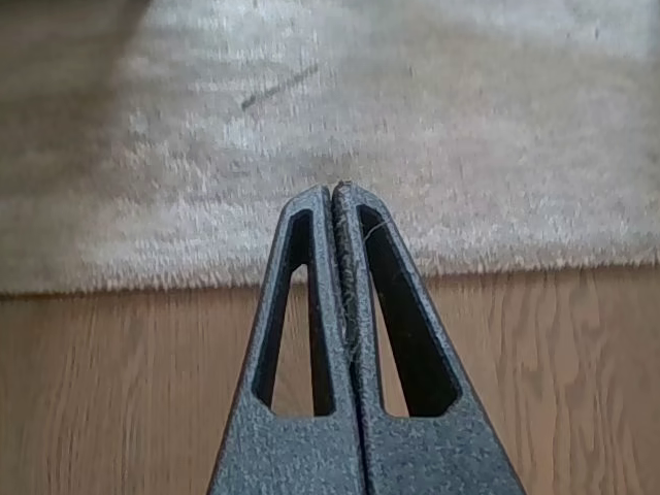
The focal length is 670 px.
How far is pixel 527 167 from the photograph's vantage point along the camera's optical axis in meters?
0.803

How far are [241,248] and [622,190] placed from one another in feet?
1.468

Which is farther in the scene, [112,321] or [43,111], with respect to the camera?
[43,111]

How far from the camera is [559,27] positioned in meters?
0.889

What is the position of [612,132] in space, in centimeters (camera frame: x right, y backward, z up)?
(33.9, -82.6, 13.9)

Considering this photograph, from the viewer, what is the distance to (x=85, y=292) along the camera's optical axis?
28.78 inches

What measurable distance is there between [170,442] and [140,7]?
582mm

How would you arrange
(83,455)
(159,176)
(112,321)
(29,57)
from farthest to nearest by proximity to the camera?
(29,57), (159,176), (112,321), (83,455)

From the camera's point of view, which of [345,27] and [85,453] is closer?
[85,453]

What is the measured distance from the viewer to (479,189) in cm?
79.0

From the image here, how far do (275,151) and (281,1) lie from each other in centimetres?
23.9

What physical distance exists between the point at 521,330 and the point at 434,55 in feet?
1.221

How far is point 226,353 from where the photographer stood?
28.25 inches

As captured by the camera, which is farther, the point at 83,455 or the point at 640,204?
the point at 640,204

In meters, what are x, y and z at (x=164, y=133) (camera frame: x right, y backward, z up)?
(-0.208, -0.811, 0.142)

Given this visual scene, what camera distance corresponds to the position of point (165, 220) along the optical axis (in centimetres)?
76.4

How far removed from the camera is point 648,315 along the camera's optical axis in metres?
0.742

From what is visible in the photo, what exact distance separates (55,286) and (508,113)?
0.581 meters

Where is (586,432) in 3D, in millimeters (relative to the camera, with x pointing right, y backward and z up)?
(256, -689, -186)

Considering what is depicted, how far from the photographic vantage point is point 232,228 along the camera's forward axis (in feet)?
2.501

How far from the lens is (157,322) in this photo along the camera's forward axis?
0.726 metres

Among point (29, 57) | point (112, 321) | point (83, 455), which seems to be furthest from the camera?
point (29, 57)

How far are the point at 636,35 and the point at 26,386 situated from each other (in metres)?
0.863
